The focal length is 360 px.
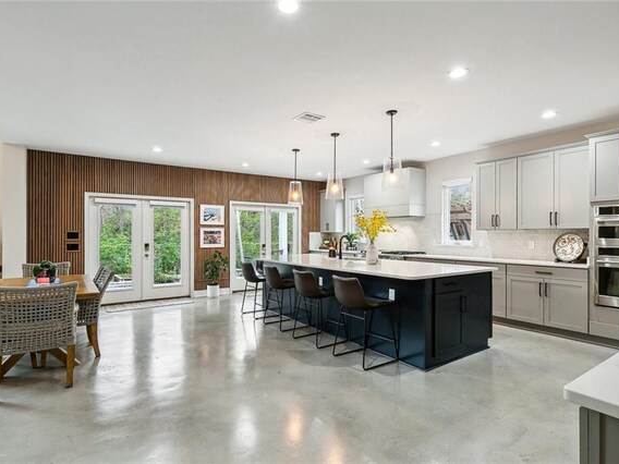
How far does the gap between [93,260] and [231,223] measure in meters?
2.74

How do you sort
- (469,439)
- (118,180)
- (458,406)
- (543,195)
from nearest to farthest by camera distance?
(469,439) → (458,406) → (543,195) → (118,180)

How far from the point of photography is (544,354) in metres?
4.00

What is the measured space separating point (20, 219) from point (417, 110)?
5950 millimetres

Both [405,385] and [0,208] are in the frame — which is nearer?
[405,385]

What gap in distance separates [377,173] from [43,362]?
638 centimetres

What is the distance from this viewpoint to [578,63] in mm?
3040

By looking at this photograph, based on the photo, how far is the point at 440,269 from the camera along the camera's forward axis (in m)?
3.87

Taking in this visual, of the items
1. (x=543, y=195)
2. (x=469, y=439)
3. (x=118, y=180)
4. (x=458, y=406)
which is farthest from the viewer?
(x=118, y=180)

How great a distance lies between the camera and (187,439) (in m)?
2.26

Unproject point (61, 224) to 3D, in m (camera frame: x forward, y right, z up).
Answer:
(5.89, -4.19, 0.12)

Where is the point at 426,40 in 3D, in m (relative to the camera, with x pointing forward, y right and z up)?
(2.61, 0.83, 1.37)

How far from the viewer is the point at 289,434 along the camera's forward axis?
2.35 meters

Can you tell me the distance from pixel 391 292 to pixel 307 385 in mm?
1321

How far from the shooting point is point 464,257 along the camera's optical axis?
5.68m

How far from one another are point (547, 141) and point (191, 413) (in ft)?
18.5

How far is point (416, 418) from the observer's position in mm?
2573

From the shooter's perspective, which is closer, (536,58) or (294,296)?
(536,58)

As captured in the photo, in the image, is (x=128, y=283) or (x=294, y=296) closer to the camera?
(x=294, y=296)

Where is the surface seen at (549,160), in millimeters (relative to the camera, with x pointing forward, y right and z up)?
(5018, 3246, 968)

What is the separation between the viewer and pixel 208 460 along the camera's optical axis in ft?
6.77

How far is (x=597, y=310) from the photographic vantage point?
4302mm

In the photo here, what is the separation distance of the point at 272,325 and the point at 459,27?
4102 mm
